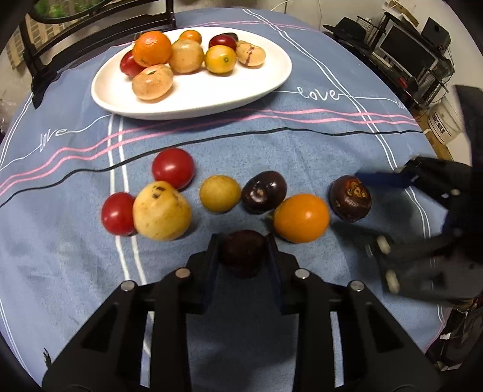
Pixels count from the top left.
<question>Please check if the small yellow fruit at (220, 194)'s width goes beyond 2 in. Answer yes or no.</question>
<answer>No.</answer>
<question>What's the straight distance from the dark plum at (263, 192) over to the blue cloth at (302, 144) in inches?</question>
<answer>~2.9 in</answer>
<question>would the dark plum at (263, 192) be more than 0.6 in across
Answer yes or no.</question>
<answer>Yes.</answer>
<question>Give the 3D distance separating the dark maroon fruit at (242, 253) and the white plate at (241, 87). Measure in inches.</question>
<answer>Roughly 6.9 in.</answer>
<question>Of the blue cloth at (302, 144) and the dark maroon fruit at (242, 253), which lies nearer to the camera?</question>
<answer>It's the dark maroon fruit.</answer>
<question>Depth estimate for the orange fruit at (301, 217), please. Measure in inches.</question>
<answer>It's 4.3 in away.</answer>
